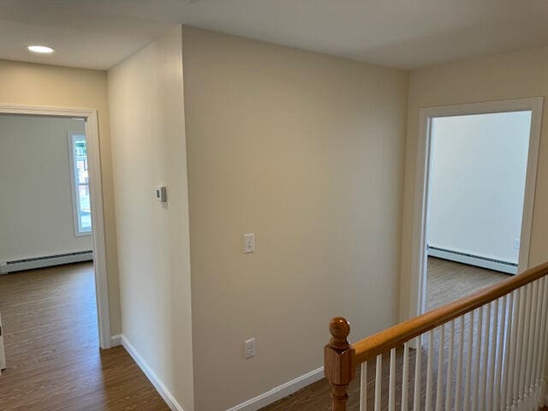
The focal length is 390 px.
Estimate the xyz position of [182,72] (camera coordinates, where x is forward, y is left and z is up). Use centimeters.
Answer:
(210, 49, 71)

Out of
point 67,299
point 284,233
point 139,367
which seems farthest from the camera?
point 67,299

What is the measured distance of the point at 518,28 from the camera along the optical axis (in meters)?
2.14

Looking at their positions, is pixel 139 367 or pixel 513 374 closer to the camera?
pixel 513 374

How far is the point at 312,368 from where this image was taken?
301 cm

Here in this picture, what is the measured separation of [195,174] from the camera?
2.20 meters

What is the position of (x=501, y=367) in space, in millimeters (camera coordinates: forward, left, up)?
(2154, -1245, -889)

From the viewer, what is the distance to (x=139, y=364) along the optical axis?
3.21 meters

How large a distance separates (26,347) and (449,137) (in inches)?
240

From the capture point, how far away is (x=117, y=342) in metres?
3.55

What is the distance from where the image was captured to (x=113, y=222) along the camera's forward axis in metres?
3.39

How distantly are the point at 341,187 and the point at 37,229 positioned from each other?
4.84 meters

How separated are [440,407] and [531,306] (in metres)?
0.90

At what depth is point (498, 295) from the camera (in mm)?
1910

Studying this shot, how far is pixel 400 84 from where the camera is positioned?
10.7 feet

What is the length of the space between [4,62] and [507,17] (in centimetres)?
323

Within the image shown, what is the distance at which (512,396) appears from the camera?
2.31 m

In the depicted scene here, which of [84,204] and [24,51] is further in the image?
[84,204]

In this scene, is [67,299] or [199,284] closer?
[199,284]

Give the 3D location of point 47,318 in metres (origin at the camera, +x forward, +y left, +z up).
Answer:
(4.09, 2.35, -1.18)

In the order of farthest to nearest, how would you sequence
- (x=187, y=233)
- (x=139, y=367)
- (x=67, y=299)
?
(x=67, y=299), (x=139, y=367), (x=187, y=233)

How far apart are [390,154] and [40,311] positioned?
13.0 feet

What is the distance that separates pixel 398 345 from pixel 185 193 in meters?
1.35
